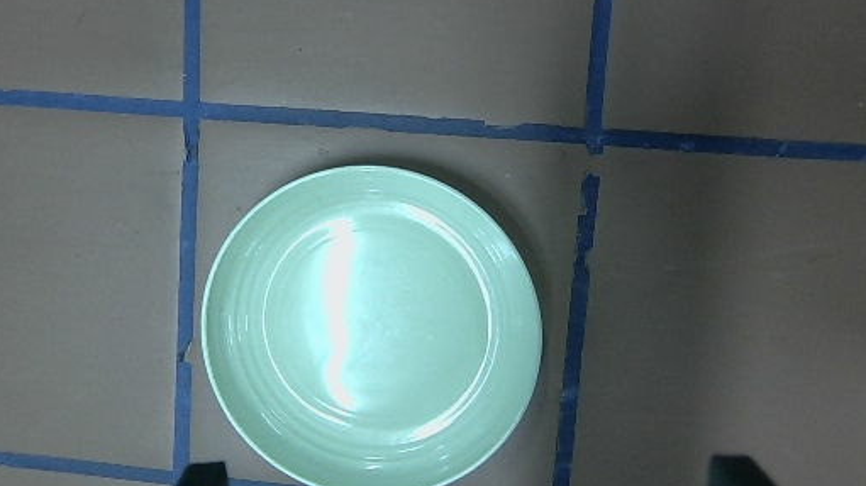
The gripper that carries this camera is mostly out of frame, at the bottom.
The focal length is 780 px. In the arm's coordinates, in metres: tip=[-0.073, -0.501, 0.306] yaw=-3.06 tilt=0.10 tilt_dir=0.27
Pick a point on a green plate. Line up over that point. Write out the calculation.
Green plate: at (371, 329)
Going straight down, the gripper lands at: (475, 227)
Gap right in the picture: about -0.064 m
Gap up in the picture: about -0.065 m
Picture right, in the arm's axes = (cos(yaw), sin(yaw)) = (cos(-3.06), sin(-3.06)) = (-0.997, -0.082)
Picture up, in the arm's axes = (-sin(yaw), cos(yaw)) = (0.082, -0.997)
Move = gap right * picture right + gap up * picture up = -0.064 * (-0.997, -0.082) + (-0.065) * (0.082, -0.997) = (0.058, 0.070) m
Goal = tip + move = (-0.073, -0.501) + (0.058, 0.070) = (-0.015, -0.431) m
Distance to move = sqrt(0.058^2 + 0.070^2) = 0.091 m
Lined up already (within 0.02 m)? 0.091 >= 0.02, so no
